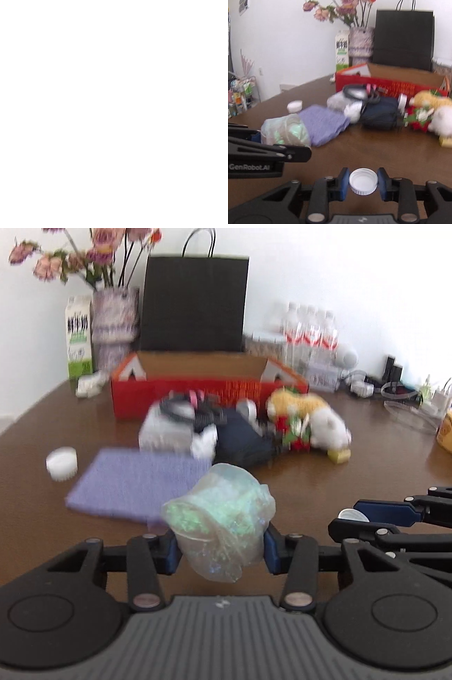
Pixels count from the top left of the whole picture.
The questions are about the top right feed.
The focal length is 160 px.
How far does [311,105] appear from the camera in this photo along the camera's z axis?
1.469 feet

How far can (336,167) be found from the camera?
0.225m

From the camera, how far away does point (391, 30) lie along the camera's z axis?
585 mm

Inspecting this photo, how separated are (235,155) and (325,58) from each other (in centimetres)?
99.1

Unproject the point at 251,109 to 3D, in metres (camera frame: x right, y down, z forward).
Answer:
(-0.306, -0.016, 0.480)

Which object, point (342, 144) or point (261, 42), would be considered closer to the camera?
point (342, 144)

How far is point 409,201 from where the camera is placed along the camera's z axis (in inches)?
2.33

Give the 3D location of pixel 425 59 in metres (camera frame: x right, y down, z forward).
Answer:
(0.326, -0.221, 0.535)

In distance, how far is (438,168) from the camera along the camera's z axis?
0.647ft

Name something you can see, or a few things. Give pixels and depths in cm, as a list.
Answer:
- box [390, 87]: 39.8 cm

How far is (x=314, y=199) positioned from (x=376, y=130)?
0.831ft

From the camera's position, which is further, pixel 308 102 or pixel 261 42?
pixel 261 42

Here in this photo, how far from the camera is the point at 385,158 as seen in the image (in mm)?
232

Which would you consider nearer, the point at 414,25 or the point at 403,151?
the point at 403,151

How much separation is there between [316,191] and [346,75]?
0.414 metres

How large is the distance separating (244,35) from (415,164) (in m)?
2.272

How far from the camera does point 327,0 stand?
2.683 feet

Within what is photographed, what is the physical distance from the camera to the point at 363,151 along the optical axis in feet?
0.831
